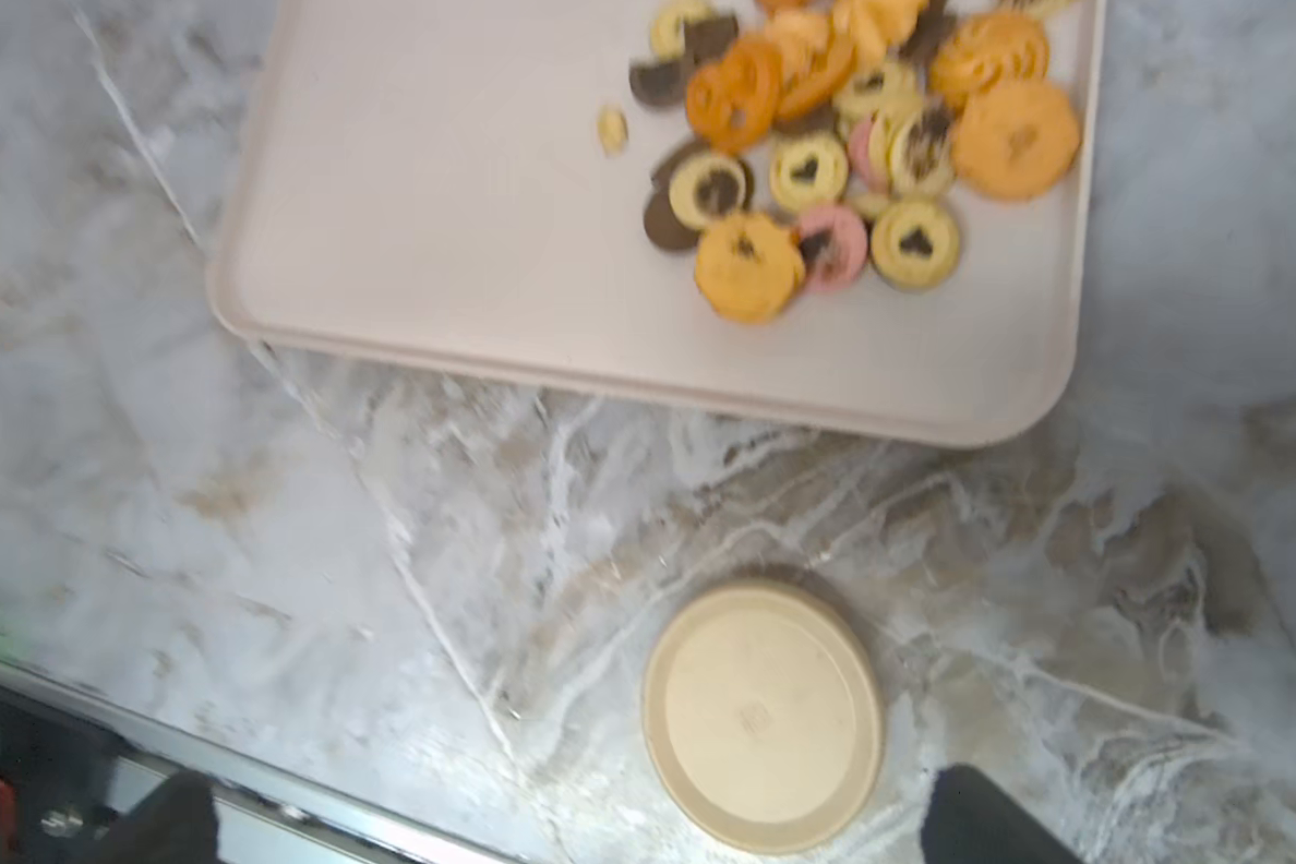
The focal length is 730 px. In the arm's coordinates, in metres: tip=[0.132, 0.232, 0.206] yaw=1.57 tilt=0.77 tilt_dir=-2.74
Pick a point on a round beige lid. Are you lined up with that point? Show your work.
Round beige lid: pixel (759, 706)
Spot straight below the gripper: (753, 667)
Error right in the picture ≈ 0.002 m
Error up in the picture ≈ -0.012 m
Picture right, in the arm's axes = (cos(yaw), sin(yaw)) = (cos(1.57), sin(1.57)) = (0.001, 1.000)
Picture up, in the arm's axes = (-sin(yaw), cos(yaw)) = (-1.000, 0.001)
Move = error right · picture right + error up · picture up = 0.002 · (0.001, 1.000) + (-0.012) · (-1.000, 0.001) = (0.012, 0.002) m
New position = tip + move = (0.132, 0.232) + (0.012, 0.002) = (0.144, 0.234) m
Distance to move = √(0.012² + 0.002²) = 0.012 m
Lined up (within 0.02 m)? 0.012 < 0.02, so yes
